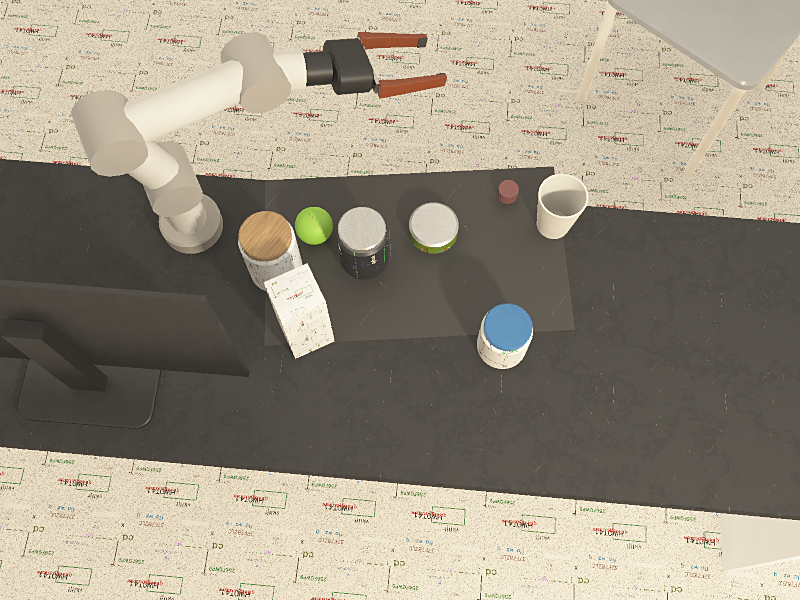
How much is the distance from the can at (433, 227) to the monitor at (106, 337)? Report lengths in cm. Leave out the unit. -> 57
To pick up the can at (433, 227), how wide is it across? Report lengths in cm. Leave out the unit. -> 8
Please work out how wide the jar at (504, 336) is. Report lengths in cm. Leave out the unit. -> 8
